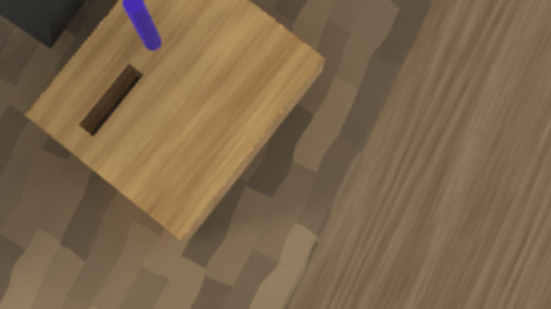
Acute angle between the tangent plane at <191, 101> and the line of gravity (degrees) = 90
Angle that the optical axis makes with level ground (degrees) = 84
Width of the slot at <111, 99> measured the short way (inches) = 0.3
